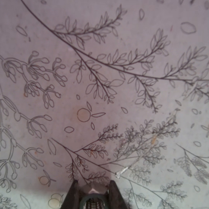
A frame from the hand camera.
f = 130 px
Q1. Please report the distance between the lens and the point at (125, 175).
A1. Roughly 9.7 centimeters from the viewpoint.

Q2. Along the viewing direction, how far away is the shiny silver dome nut at pixel (92, 204)?
A2. Roughly 8.2 centimeters.

Q3. Which is more close to camera, the point at (27, 104) or the point at (206, 198)?
A3. The point at (27, 104) sits closer.

Q4. Checking: how far is the point at (181, 34) from the shiny silver dome nut at pixel (92, 204)?
A4. ~11.7 centimeters

Q5. Any idea how far the point at (27, 104) is from the point at (64, 191)?
A5. Roughly 6.7 centimeters in a straight line.

Q6. Now find how far the point at (112, 153) is from the point at (197, 107).
A6. Around 6.7 centimeters, point to point.

Q7. how far away is the point at (64, 191) from the camera in this shot
A7. I'd estimate 9.3 centimeters.

